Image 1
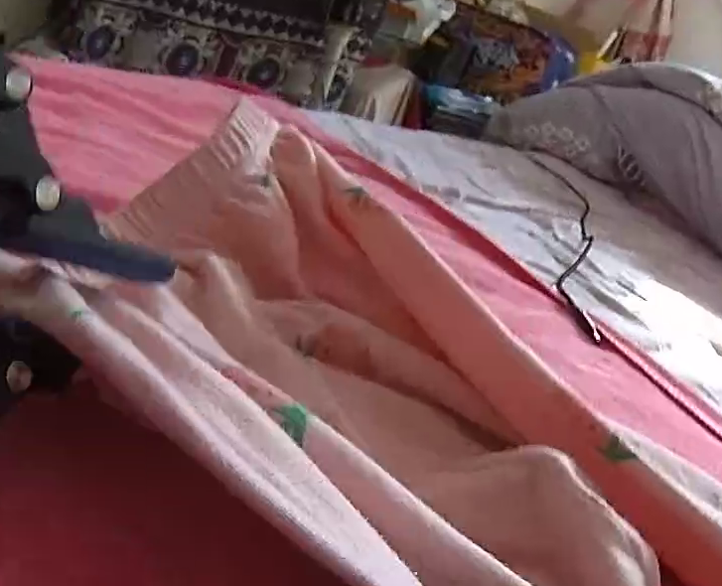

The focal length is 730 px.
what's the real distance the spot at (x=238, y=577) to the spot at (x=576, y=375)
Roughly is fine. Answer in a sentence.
The spot at (x=238, y=577) and the spot at (x=576, y=375) sit about 27 cm from each other.
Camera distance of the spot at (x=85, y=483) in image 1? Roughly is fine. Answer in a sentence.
The distance between the camera and the spot at (x=85, y=483) in image 1 comes out to 18 cm.
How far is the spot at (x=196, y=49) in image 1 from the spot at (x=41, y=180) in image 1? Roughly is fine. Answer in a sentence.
The 3D distance between the spot at (x=196, y=49) in image 1 and the spot at (x=41, y=180) in image 1 comes to 147 cm.
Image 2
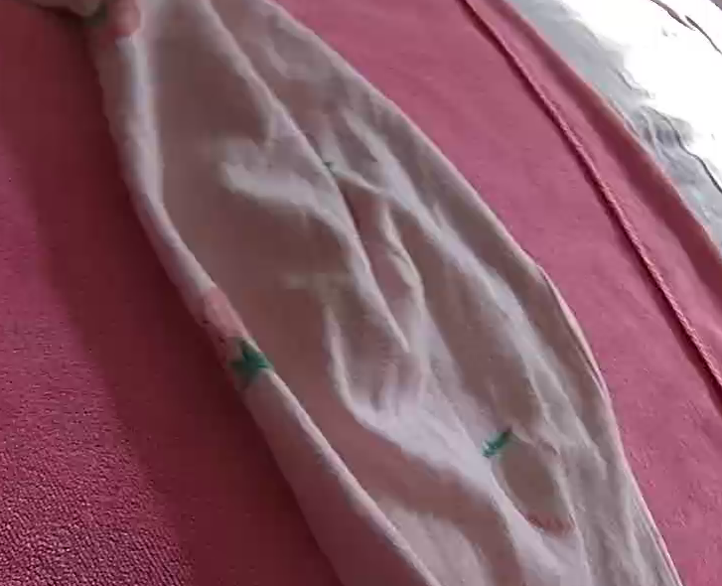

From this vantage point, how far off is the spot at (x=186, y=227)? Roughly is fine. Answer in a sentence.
The estimated depth of the spot at (x=186, y=227) from the camera is 22 cm.
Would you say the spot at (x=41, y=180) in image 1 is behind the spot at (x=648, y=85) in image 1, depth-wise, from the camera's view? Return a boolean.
false
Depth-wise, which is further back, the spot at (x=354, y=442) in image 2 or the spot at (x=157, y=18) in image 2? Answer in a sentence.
In terms of distance to the camera, between the spot at (x=354, y=442) in image 2 and the spot at (x=157, y=18) in image 2 the larger belongs to the spot at (x=157, y=18) in image 2.
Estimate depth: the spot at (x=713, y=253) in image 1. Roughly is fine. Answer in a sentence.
Seen from the camera, the spot at (x=713, y=253) in image 1 lies at a depth of 95 cm.
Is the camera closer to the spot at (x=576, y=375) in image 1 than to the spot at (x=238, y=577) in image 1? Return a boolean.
false
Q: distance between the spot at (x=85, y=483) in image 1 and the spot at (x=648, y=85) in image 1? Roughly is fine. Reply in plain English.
Straight-line distance, the spot at (x=85, y=483) in image 1 to the spot at (x=648, y=85) in image 1: 108 cm.
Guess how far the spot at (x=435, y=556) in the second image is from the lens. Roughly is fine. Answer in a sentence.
The distance from the camera to the spot at (x=435, y=556) in the second image is 18 cm.
